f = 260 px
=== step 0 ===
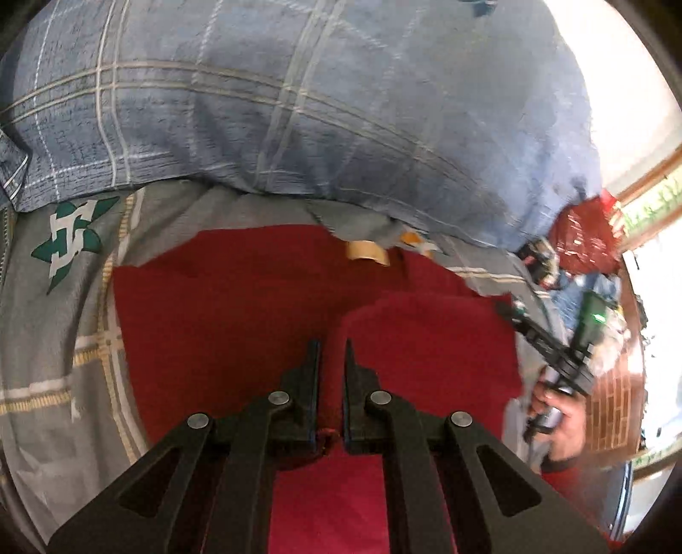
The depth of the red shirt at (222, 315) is 0.14 metres.
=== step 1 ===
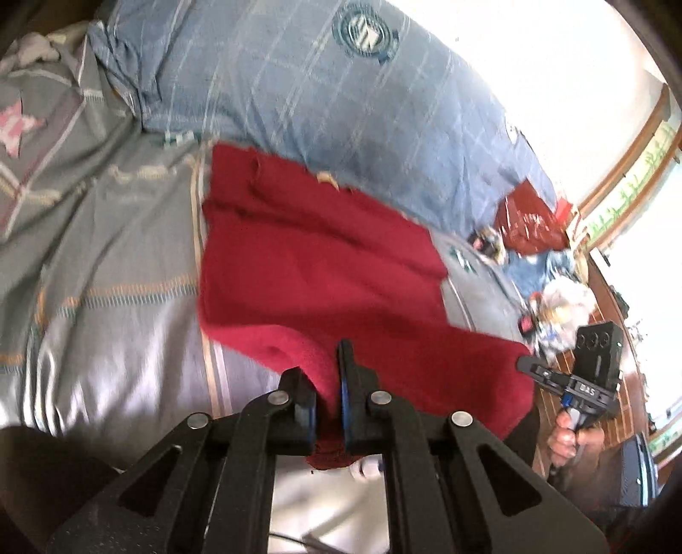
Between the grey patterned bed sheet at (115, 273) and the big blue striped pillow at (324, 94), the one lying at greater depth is the big blue striped pillow.
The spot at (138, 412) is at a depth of 0.13 metres.
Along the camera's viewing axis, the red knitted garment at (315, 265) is 0.30 metres out.
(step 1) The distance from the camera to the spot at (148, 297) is 0.19 metres.
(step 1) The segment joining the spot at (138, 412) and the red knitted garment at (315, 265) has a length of 0.23 metres.
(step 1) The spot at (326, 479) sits 0.17 metres from the camera.
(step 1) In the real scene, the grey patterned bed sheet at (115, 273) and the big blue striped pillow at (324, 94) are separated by 0.45 metres, point to point.
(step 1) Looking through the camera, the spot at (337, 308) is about 0.27 metres away.
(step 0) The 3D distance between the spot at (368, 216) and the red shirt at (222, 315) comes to 0.21 metres.
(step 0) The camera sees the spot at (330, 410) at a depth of 0.08 metres.
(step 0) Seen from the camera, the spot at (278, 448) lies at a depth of 0.06 metres.
